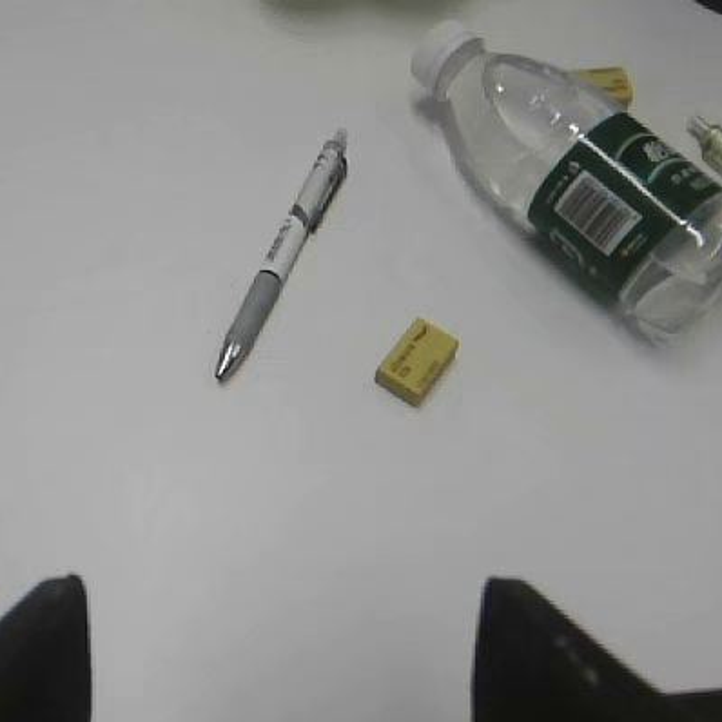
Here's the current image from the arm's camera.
need to line the fingers up with the yellow eraser at pixel (418, 360), which way, left or right?
A) left B) right
B
How much do the fingers need to go left or right to get in line with the grey-white pen at pixel (285, 253) (m)?
right 0.007 m
Along the tool's pointing axis, how far past the tip is the yellow eraser at pixel (418, 360)?
A) 0.083 m B) 0.435 m C) 0.144 m D) 0.250 m
D
Estimate the distance between the camera and the grey-white pen at pixel (285, 253).
A) 0.396 m B) 0.196 m C) 0.565 m D) 0.278 m
A
